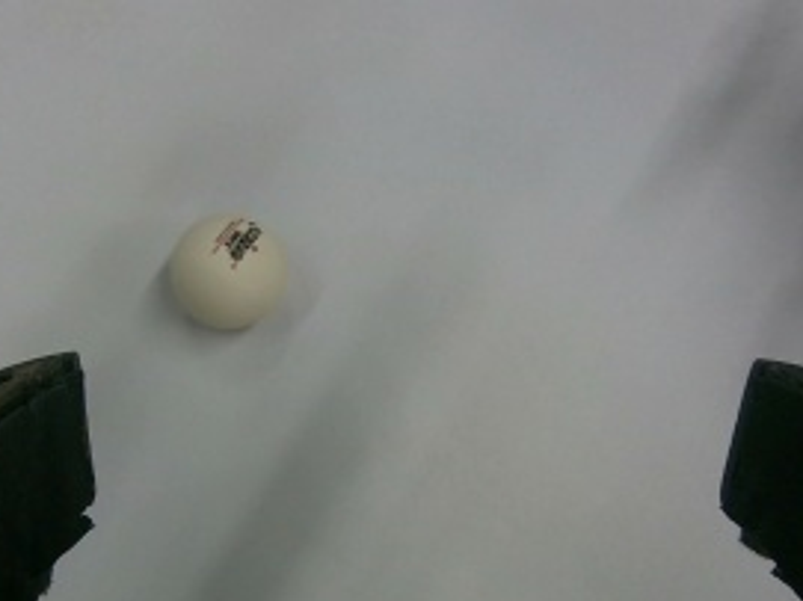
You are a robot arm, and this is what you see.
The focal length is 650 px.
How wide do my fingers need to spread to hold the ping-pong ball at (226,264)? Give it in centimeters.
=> 3.8 cm
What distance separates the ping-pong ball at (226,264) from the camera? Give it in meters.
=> 0.208 m
